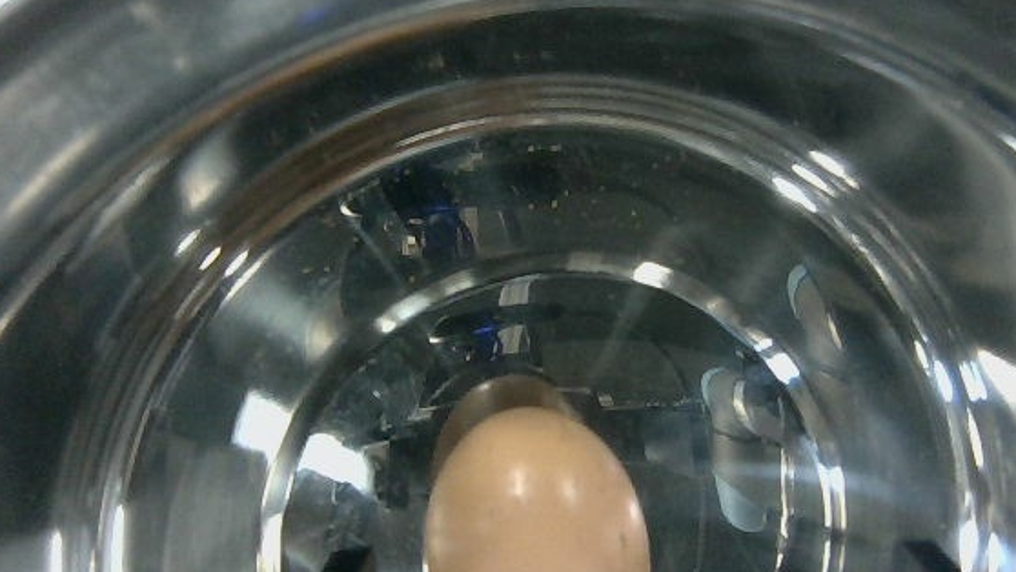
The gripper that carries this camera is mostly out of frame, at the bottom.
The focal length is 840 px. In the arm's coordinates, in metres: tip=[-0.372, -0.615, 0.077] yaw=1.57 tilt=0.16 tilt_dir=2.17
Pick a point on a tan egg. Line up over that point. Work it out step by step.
Tan egg: at (534, 532)
Going straight down, the gripper lands at: (627, 564)
Offset right in the picture ≈ -0.018 m
Offset up in the picture ≈ 0.010 m
Picture right, in the arm's axes = (cos(yaw), sin(yaw)) = (cos(1.57), sin(1.57)) = (0.001, 1.000)
Picture up, in the arm's axes = (-sin(yaw), cos(yaw)) = (-1.000, 0.001)
Move = offset right · picture right + offset up · picture up = -0.018 · (0.001, 1.000) + 0.010 · (-1.000, 0.001) = (-0.010, -0.018) m
Goal = tip + move = (-0.372, -0.615) + (-0.010, -0.018) = (-0.382, -0.633) m
Length of the move = √((-0.010)² + (-0.018)²) = 0.021 m
Lined up before the move (within 0.02 m)? 0.021 ≥ 0.02, so no
